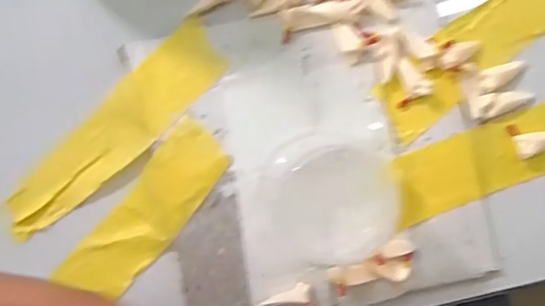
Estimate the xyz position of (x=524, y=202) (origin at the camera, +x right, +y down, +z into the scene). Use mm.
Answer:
(75, 15, 166)

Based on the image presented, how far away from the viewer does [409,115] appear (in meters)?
0.16

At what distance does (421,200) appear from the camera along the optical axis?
0.533ft

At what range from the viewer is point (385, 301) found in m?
0.16

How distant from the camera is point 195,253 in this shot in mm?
161

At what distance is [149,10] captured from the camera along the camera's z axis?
175 mm

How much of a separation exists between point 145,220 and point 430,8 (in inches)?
4.22

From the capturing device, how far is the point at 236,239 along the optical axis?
6.32 inches

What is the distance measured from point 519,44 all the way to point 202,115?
9.7 centimetres

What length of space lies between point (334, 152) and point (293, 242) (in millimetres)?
29

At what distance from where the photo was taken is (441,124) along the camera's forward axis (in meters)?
0.16

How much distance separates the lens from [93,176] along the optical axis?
162mm

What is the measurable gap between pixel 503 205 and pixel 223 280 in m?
0.09

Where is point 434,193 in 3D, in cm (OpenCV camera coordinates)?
(4.8, 1.2, 16.3)

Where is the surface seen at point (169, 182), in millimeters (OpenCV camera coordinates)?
(-31, 9, 161)

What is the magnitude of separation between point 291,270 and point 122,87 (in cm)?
7.5

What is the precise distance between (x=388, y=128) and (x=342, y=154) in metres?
0.02

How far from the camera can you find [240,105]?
0.524 feet
